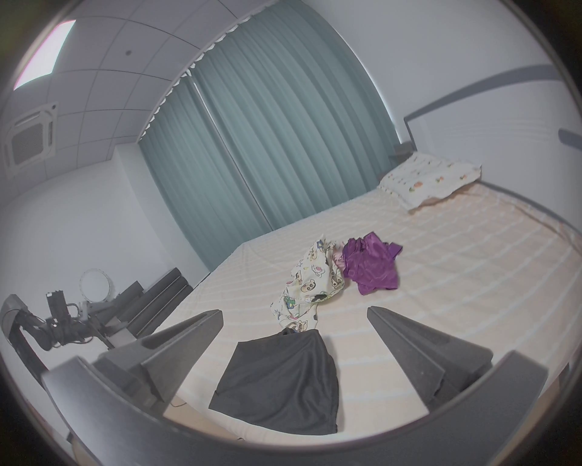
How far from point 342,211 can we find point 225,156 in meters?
1.520

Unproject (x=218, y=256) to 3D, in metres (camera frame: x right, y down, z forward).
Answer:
(-1.198, 0.387, 2.459)

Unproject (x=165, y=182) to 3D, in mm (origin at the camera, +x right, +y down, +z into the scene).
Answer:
(-2051, -833, 2098)

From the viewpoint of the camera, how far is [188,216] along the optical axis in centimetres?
226.0

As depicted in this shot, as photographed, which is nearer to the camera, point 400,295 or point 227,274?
point 400,295

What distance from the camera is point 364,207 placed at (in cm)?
97.6

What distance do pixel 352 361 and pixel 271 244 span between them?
1.042 m

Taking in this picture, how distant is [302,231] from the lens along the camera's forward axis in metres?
1.165

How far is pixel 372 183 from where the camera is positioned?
4.869ft

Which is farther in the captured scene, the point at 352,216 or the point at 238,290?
the point at 352,216

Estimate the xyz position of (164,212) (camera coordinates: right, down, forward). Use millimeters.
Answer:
(-2142, -356, 2217)

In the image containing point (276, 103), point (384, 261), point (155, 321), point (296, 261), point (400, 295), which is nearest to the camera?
point (400, 295)

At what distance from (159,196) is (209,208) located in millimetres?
1148

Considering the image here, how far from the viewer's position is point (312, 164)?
1548mm

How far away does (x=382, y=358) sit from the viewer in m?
0.236

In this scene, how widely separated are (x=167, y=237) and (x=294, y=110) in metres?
2.575

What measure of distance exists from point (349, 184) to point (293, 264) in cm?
117.0

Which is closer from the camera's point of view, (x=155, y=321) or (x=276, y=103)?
(x=276, y=103)

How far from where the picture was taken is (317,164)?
60.30 inches

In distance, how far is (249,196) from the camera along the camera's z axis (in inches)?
73.36

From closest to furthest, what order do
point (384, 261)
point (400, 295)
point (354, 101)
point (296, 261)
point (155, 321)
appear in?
point (400, 295) → point (384, 261) → point (296, 261) → point (354, 101) → point (155, 321)

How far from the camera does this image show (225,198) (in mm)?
1962

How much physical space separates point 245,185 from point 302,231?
1.061m
